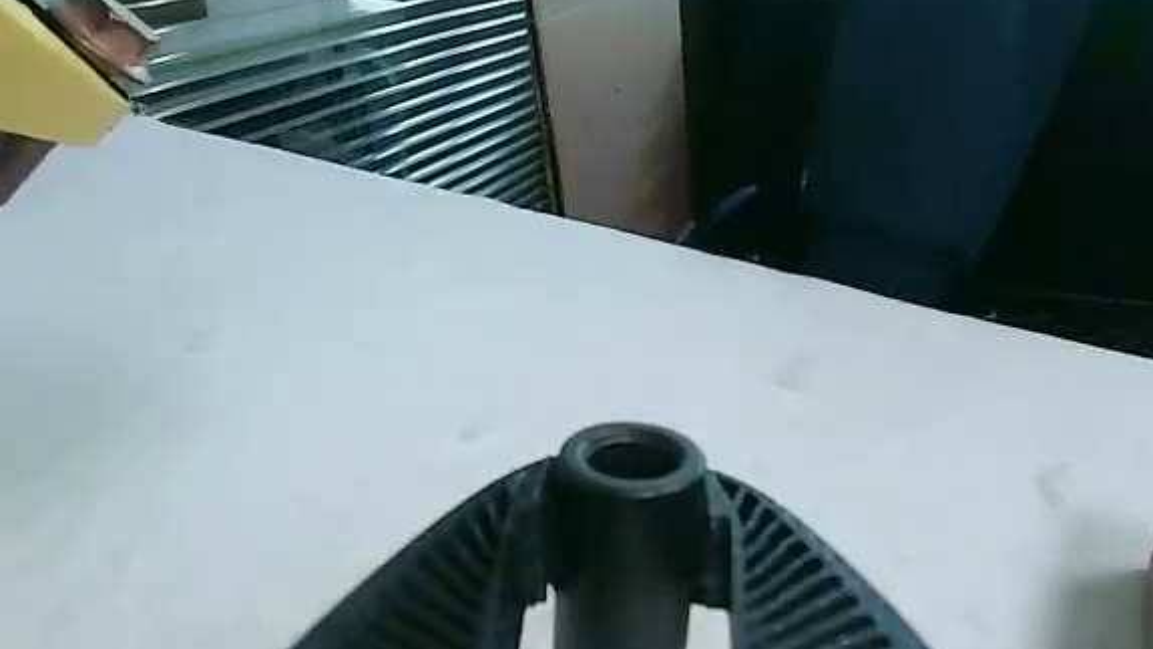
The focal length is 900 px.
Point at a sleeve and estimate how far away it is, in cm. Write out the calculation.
Pixel: (627, 585)
Opposite edges: (549, 559), (702, 581)
Span in the image = √((702 − 549)² + (581 − 559)²) = 155 px
Physical span ≈ 2.1 cm
Depth = focal length × physical span / span in the image = 900 × 2.1 / 155 = 12.2 cm
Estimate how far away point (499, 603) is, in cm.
10.2
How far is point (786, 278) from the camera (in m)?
0.476
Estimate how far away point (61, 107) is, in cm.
15.7
